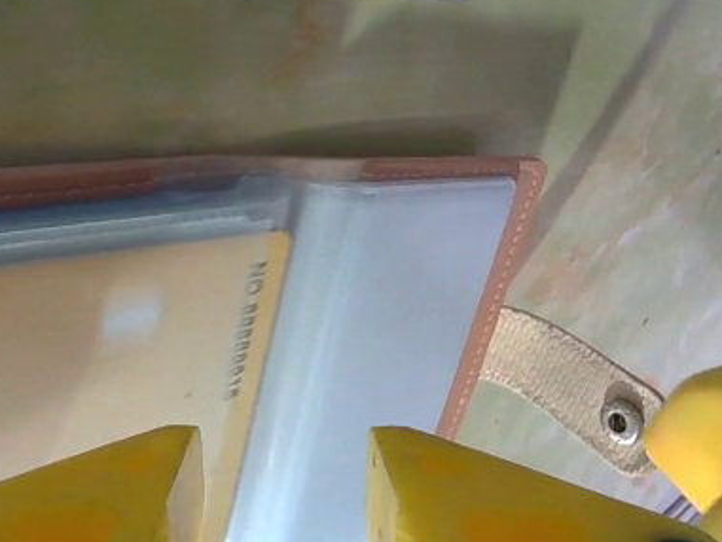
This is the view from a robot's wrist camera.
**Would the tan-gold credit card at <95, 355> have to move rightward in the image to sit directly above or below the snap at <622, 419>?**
Yes.

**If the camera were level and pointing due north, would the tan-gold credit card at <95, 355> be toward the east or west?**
West.

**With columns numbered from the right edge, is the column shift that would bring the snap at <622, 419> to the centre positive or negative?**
Positive.

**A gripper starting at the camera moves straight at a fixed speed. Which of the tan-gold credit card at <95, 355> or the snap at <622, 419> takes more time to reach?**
The snap.

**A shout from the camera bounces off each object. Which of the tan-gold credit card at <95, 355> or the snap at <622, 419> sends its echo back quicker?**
The tan-gold credit card.

